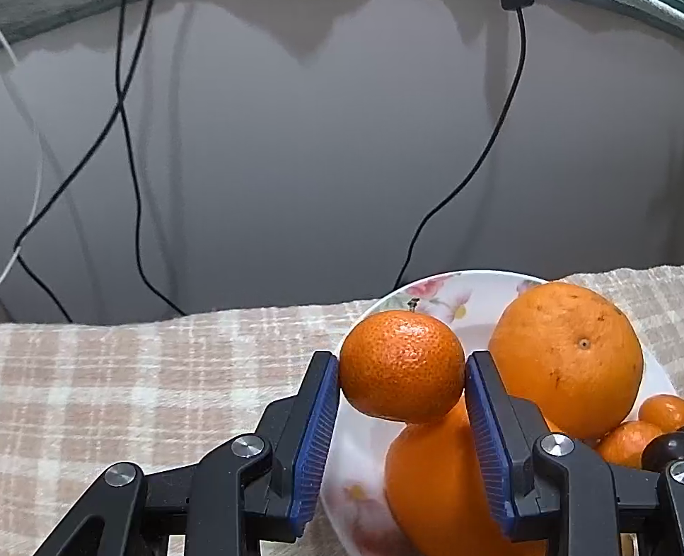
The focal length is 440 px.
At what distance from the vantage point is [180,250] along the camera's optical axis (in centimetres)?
38.6

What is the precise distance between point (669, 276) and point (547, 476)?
314mm

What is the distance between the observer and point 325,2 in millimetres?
247

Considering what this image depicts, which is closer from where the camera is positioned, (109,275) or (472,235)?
(109,275)

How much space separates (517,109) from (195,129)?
0.865ft

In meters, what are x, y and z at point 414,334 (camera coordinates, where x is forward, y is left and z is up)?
(0.114, -0.019, -0.015)

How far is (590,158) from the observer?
0.377m

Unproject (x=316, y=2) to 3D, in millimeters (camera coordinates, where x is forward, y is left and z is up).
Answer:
(246, 22, 180)

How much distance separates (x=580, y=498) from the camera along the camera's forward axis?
0.059 metres

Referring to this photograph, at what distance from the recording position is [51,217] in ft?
1.083

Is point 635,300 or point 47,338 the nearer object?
point 47,338

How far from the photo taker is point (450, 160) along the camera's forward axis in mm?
360

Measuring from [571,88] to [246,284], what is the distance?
35.7 centimetres

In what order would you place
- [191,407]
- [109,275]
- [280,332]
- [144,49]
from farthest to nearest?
[109,275] > [144,49] > [280,332] > [191,407]

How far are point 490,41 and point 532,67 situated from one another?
4.8 cm

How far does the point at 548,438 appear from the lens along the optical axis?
0.250ft

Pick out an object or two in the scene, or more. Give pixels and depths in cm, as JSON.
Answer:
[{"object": "tangerine", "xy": [402, 366], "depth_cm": 11.0}]

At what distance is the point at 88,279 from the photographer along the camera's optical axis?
0.388 meters
